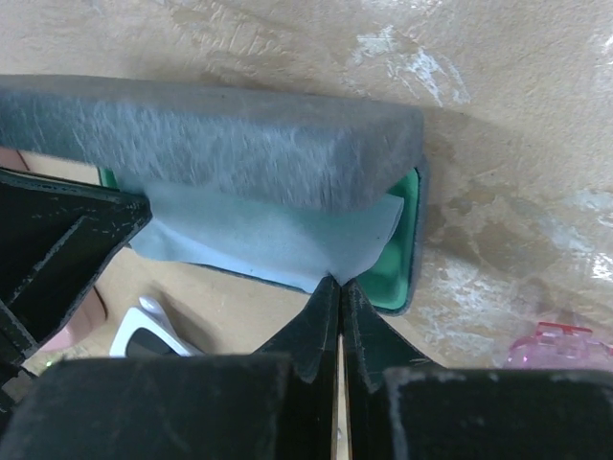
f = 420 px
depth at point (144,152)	3.9 inches
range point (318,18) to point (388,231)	3.3 inches
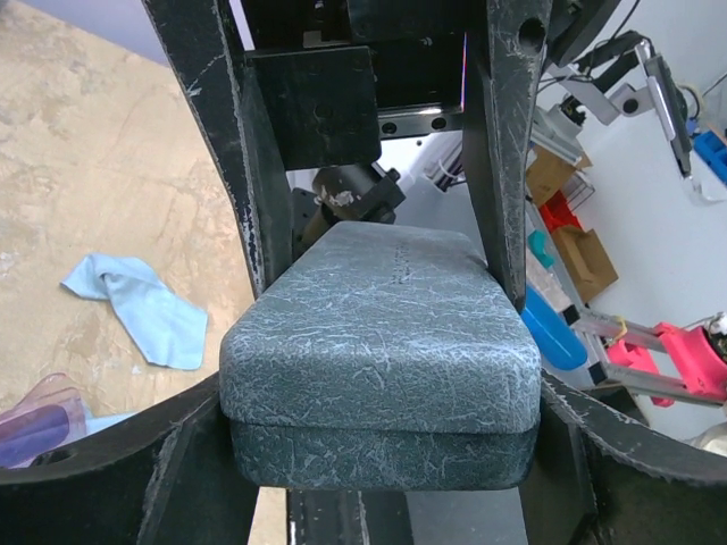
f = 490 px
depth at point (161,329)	17.0 inches
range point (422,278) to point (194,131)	22.0 inches
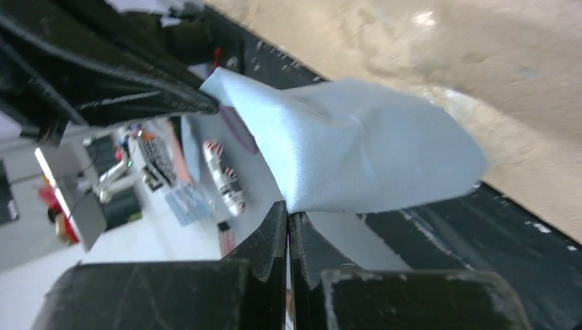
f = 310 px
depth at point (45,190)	109.2 inches
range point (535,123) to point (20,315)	125.2 inches
